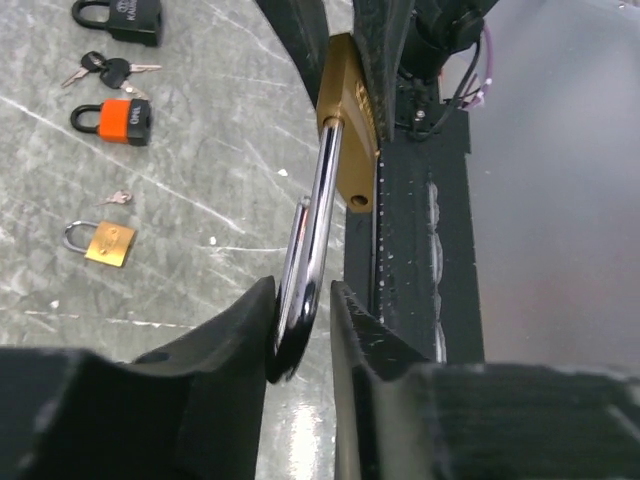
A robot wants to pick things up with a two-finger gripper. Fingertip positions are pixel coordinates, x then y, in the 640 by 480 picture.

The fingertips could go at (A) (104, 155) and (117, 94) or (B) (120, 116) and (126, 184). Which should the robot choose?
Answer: A

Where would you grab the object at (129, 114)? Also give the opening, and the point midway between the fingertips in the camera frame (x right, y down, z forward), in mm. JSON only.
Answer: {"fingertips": [[88, 110], [161, 145]], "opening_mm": 79, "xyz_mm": [-193, -114, 388]}

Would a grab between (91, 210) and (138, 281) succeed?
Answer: Yes

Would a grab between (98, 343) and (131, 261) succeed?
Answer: No

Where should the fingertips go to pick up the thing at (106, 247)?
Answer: [[74, 266], [142, 222]]

